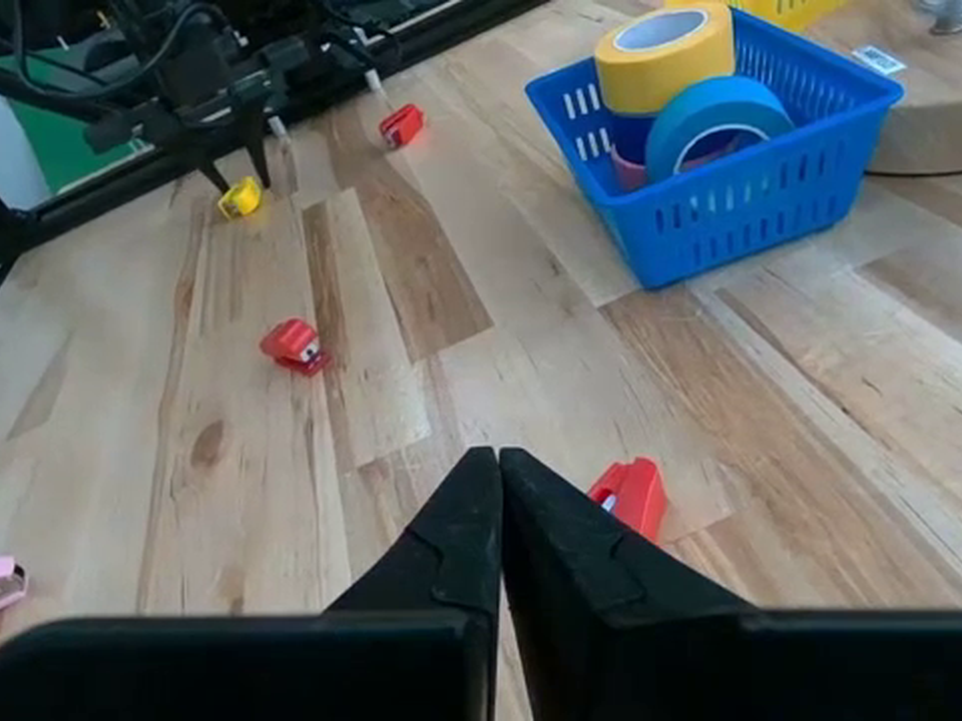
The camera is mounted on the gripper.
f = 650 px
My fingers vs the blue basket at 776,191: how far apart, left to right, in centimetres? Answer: 12.0 centimetres to the right.
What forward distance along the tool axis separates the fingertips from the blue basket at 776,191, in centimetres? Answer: 16.3 centimetres.
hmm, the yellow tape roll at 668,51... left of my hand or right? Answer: Right.
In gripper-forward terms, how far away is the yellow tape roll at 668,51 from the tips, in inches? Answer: 8.2 inches.
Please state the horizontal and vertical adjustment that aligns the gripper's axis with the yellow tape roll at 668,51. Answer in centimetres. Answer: 8.7 centimetres to the right / 8.4 centimetres up.
